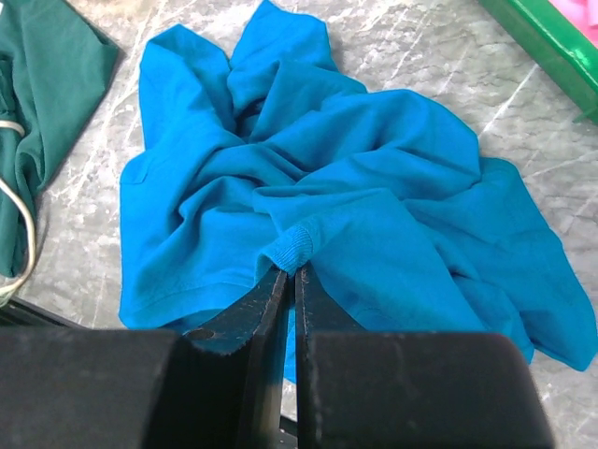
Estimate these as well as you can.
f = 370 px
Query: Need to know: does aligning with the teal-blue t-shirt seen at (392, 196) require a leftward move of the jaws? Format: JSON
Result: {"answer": false}
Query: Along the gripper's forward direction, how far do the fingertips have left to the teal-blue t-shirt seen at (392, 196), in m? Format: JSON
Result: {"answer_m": 0.048}
